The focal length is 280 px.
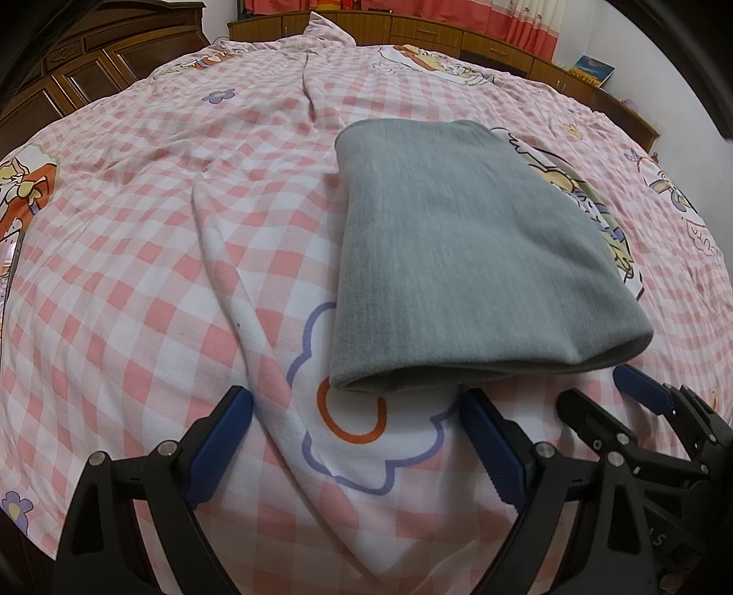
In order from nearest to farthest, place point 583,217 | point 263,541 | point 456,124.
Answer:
point 263,541 → point 583,217 → point 456,124

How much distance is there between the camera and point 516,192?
0.138 metres

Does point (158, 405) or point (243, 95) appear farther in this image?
point (243, 95)

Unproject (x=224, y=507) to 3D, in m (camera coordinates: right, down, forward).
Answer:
(-0.054, 0.081, 0.087)

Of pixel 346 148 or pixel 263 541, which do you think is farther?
pixel 346 148

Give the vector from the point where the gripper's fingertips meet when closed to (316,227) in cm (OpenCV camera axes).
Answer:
(-2.2, -8.5, 2.7)

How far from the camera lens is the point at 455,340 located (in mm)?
88

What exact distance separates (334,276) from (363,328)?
48 millimetres

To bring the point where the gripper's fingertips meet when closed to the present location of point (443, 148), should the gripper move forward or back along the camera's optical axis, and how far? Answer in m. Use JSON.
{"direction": "forward", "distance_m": 0.033}

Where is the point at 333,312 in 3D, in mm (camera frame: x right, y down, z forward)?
(-9, 0, 123)

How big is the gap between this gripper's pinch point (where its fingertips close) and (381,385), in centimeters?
3.6

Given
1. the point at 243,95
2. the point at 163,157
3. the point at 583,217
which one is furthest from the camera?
the point at 243,95

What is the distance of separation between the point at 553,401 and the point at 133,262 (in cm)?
24.7

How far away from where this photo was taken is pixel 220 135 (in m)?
0.249

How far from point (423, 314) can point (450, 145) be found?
5.87 inches

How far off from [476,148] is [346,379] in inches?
7.53

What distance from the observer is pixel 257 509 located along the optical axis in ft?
0.292

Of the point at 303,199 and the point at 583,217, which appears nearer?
the point at 583,217

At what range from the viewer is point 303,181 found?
196 millimetres

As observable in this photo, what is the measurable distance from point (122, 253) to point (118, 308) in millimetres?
50

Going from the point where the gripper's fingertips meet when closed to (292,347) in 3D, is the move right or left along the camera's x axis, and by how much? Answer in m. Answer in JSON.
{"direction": "left", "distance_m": 0.025}

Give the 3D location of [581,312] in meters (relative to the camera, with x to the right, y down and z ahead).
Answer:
(0.100, 0.000, 0.095)

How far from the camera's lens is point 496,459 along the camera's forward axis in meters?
0.074

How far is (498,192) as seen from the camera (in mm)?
139

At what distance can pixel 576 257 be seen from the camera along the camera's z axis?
0.346 feet

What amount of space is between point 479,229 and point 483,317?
0.053 metres

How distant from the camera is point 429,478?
9.0 cm
